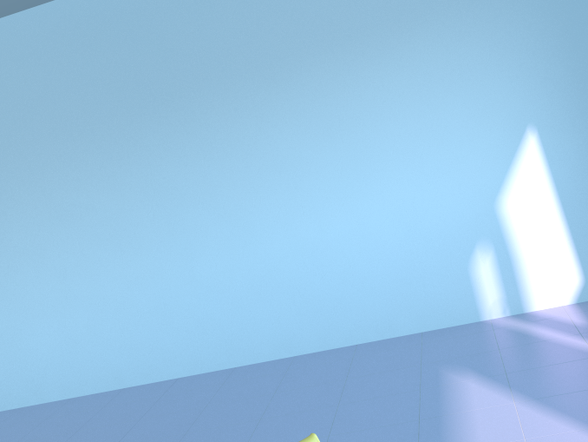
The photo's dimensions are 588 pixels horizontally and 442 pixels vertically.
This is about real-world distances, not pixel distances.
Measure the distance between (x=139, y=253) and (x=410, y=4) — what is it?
7.24ft

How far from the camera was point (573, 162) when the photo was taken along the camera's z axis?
4.21 metres

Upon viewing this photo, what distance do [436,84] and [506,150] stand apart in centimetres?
54

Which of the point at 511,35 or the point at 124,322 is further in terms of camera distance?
the point at 124,322

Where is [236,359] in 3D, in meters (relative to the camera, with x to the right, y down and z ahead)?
(-0.36, 0.85, 4.74)

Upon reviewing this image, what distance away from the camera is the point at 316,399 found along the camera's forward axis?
12.4 ft

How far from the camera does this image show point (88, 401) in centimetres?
485

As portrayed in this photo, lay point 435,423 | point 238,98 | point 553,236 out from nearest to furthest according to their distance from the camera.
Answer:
point 435,423, point 553,236, point 238,98

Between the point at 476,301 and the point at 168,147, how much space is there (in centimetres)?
203

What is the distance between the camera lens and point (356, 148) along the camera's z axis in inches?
175

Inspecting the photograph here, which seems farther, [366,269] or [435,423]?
[366,269]

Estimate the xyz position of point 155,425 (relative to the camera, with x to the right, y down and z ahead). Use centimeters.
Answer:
(-72, 107, 403)

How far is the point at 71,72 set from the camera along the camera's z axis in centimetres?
481

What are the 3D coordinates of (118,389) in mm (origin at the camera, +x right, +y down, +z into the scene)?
(-1132, 1084, 4957)

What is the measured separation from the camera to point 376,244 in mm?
4434

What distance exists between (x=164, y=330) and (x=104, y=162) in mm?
1111

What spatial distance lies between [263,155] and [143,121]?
79 centimetres

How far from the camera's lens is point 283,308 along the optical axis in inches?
182

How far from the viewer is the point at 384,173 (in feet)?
14.5

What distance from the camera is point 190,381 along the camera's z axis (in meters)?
4.69

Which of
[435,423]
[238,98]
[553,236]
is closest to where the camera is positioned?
[435,423]

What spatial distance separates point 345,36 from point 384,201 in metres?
0.98
